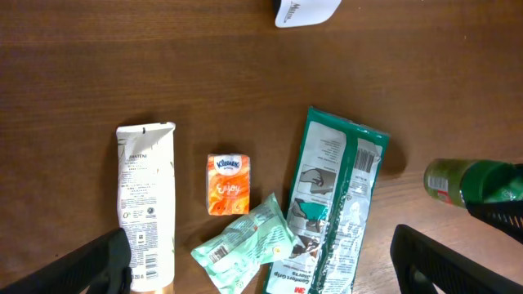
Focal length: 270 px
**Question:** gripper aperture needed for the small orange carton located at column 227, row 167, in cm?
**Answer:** 5.3cm

